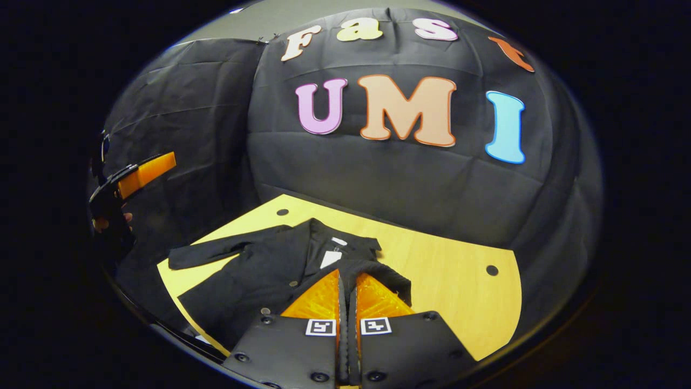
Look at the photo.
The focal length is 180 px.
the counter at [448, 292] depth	13.9 inches
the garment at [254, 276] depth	15.5 inches
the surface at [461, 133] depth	19.4 inches
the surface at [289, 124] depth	32.0 inches
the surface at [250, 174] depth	44.3 inches
